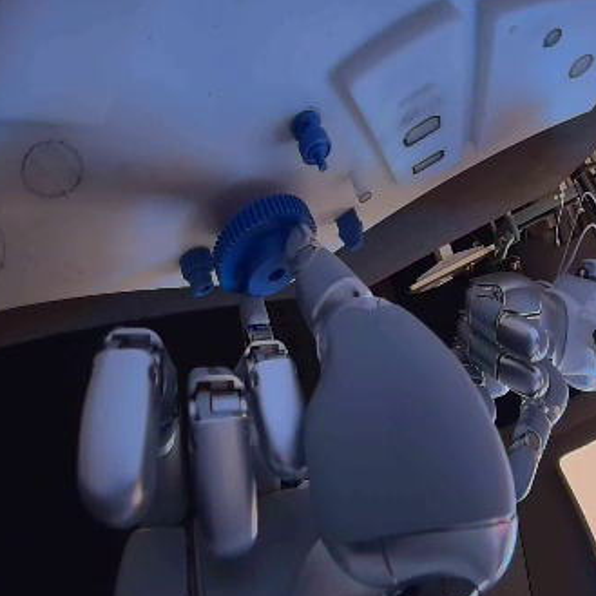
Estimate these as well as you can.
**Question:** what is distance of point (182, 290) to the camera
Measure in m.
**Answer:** 0.207 meters

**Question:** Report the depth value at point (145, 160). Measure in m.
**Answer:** 0.081 meters

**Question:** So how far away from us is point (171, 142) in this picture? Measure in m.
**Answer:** 0.080 meters

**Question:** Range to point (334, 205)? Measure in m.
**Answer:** 0.178 meters

